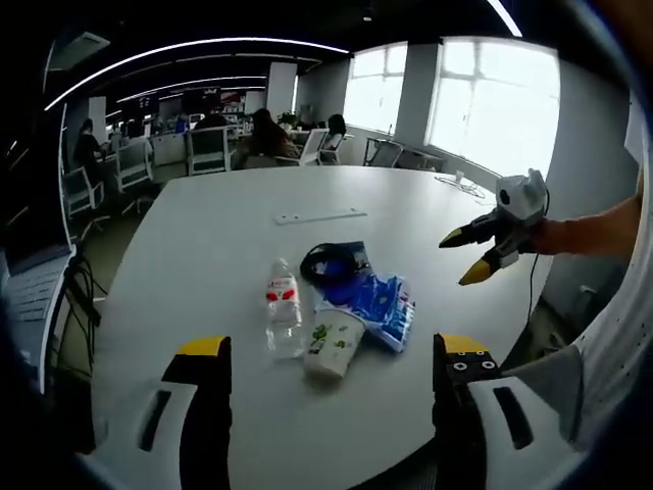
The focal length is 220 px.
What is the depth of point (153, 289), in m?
0.31
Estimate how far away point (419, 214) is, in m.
0.76
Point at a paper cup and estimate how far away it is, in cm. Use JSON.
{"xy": [337, 334], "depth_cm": 25.1}
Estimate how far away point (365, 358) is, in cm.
28.1
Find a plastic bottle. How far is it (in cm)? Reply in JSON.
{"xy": [284, 331], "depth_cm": 26.4}
